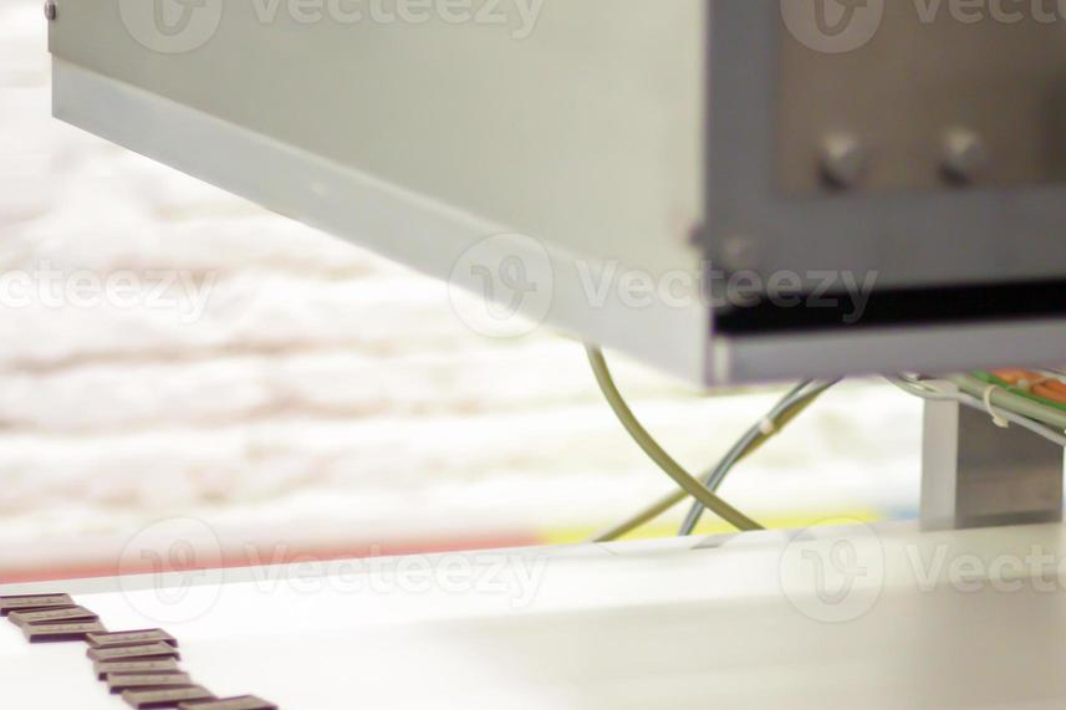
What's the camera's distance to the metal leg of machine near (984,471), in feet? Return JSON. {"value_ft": 8.3}
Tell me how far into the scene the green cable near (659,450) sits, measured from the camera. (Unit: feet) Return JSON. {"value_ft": 8.6}
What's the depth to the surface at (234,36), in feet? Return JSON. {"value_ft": 7.1}
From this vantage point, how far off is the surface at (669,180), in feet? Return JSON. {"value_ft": 5.4}
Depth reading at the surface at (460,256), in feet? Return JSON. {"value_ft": 6.1}
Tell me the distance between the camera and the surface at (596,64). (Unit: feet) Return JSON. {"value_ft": 5.6}
